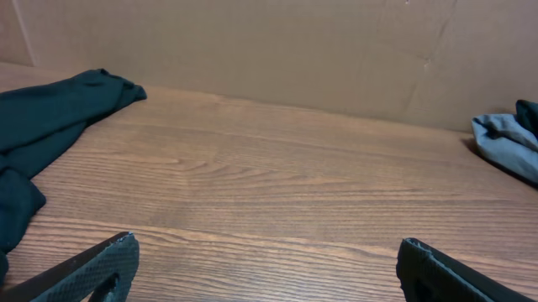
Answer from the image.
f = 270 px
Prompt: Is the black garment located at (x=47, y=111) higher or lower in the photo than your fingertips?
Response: higher

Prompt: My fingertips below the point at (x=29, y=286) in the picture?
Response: no

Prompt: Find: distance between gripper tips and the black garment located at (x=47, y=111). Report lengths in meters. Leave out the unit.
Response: 0.431

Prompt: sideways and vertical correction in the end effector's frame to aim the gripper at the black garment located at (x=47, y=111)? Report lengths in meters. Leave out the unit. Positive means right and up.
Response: [-0.313, -0.045]

